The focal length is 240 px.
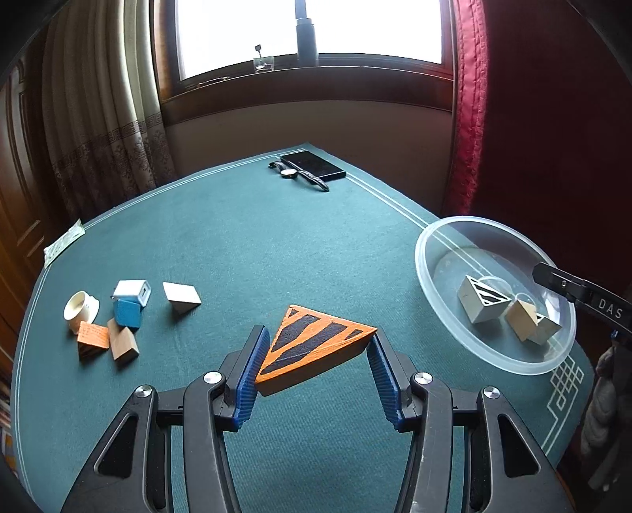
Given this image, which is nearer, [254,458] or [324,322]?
[324,322]

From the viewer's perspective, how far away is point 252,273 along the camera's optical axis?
0.268 meters

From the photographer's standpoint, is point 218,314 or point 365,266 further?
point 365,266

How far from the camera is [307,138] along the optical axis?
0.705 m

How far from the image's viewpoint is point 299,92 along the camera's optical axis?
604 mm

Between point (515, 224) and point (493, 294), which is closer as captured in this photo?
point (493, 294)

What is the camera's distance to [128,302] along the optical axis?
0.206 meters

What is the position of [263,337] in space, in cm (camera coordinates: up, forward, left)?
(-3.2, 10.5, 2.4)

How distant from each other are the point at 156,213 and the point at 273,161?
0.288 meters

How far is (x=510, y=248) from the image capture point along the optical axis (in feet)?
0.862

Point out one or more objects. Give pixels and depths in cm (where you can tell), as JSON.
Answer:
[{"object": "black phone", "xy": [311, 165], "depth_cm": 46.9}, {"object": "brown block", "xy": [123, 345], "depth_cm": 17.9}, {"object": "small white cup", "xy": [79, 311]}, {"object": "striped white wedge", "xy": [484, 302], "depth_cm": 18.8}, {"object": "paper packet", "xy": [63, 243]}, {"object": "blue block", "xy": [127, 312], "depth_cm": 20.1}]

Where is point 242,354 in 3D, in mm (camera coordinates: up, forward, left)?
(-35, 90, 29)

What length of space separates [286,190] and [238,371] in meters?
0.373

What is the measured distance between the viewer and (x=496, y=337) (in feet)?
0.622

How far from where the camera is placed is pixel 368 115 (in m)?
0.628

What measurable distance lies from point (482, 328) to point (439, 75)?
2.662 feet

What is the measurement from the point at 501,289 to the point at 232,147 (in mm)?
858

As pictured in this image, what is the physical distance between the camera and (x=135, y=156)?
25.11 inches
